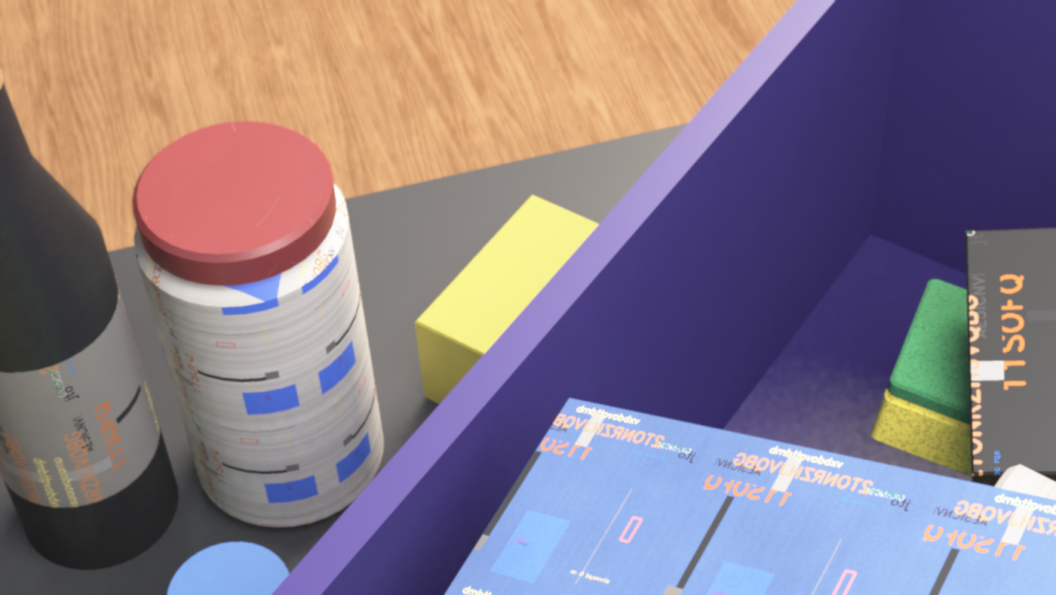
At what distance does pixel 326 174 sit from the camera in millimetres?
635

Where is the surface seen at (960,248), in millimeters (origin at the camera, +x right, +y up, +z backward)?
(178, 20, -783)

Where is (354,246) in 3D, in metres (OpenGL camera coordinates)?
(-0.075, 0.022, -0.821)

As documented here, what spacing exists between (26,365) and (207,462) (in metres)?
0.10

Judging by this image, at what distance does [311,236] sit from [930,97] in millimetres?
261

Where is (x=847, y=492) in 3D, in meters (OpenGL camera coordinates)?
(0.078, -0.047, -0.461)

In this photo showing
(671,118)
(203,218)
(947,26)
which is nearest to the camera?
(203,218)

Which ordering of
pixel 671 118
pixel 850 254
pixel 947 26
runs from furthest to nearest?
pixel 671 118 → pixel 850 254 → pixel 947 26

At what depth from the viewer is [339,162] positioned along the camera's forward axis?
173.2cm

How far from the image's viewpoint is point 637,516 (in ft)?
1.58

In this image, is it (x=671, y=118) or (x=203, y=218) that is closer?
(x=203, y=218)

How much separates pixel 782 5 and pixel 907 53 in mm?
1145

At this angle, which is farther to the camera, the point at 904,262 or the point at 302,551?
the point at 904,262

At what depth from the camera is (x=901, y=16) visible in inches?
28.35

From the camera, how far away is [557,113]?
5.787ft

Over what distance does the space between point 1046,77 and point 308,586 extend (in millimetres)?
355

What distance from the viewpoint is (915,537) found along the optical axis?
44.4 cm

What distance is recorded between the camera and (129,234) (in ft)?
5.52

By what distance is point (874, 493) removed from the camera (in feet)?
1.50

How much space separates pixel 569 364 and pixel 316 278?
10.1cm

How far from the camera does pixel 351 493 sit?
0.72 meters

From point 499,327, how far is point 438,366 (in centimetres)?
3.3
